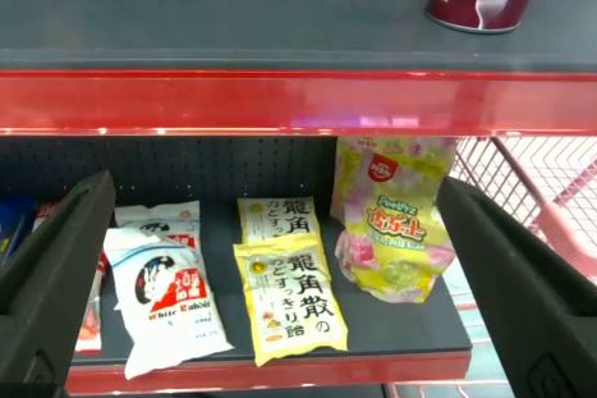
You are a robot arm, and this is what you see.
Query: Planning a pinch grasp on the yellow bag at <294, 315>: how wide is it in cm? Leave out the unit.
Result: 11.3
